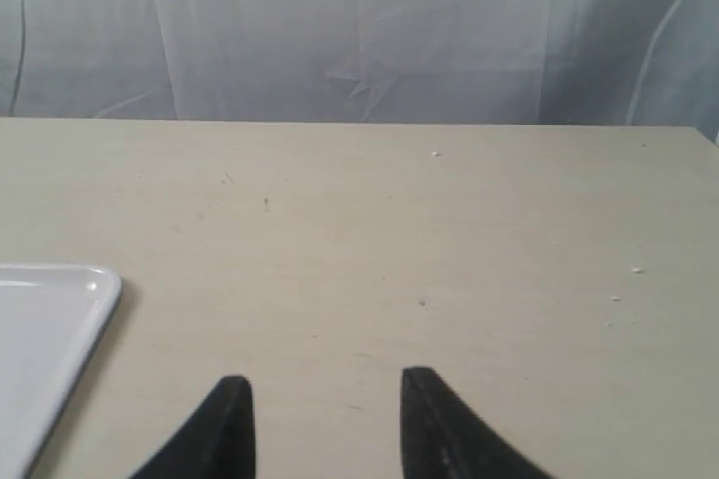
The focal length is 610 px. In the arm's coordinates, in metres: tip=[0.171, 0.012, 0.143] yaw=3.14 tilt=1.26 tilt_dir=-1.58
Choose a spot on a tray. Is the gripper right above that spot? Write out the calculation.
Tray: pixel (45, 340)
Spot straight below the gripper: below the picture
Gap right in the picture ≈ -0.165 m
Gap up in the picture ≈ 0.194 m
Picture right, in the arm's axes = (cos(yaw), sin(yaw)) = (cos(3.14), sin(3.14)) = (-1.000, 0.002)
Picture up, in the arm's axes = (-sin(yaw), cos(yaw)) = (-0.002, -1.000)
Move = gap right × picture right + gap up × picture up = -0.165 × (-1.000, 0.002) + 0.194 × (-0.002, -1.000) = (0.165, -0.194) m
Goal = tip + move = (0.171, 0.012) + (0.165, -0.194) = (0.336, -0.182) m
Distance to move = √(0.165² + (-0.194)²) = 0.255 m
Lined up (within 0.02 m)? 0.255 ≥ 0.02, so no
